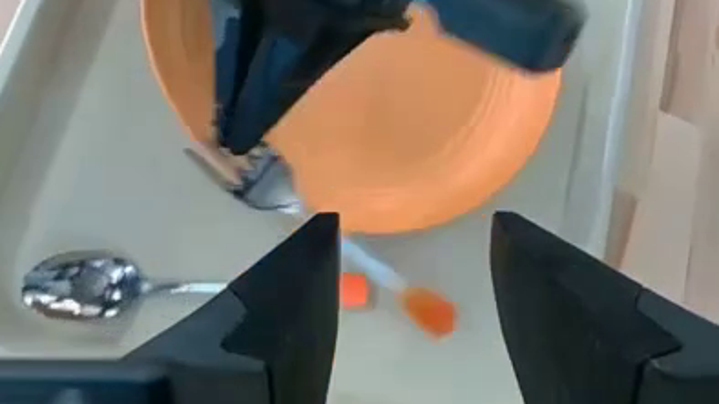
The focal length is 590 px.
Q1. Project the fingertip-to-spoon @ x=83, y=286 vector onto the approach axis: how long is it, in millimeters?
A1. About 151 millimeters

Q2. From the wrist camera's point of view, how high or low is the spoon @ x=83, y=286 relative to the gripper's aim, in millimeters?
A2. Down by 112 millimeters

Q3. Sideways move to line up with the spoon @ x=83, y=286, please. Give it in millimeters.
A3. Left by 152 millimeters

